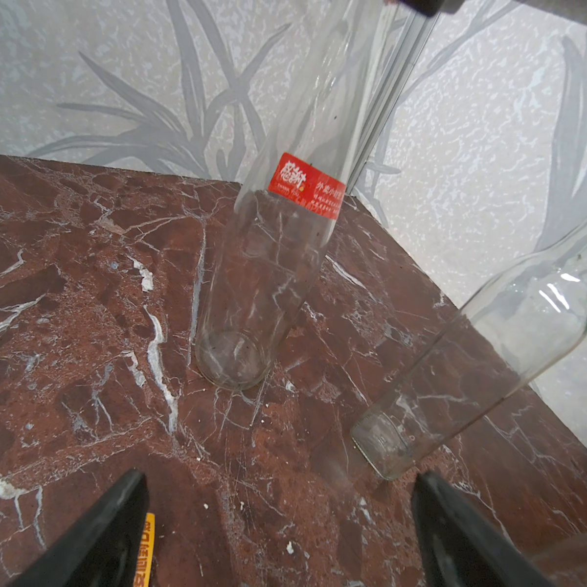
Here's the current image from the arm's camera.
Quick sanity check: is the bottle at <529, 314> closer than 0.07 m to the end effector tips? Nope
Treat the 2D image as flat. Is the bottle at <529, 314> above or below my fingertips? In the 2D image, the bottle at <529, 314> is above the fingertips.
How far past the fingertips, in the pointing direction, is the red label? The forward distance from the fingertips along the tool axis to the red label is 0.126 m.
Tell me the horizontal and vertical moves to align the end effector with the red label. The sideways and vertical offset from the gripper's axis to the red label is 0.008 m right and 0.059 m up.
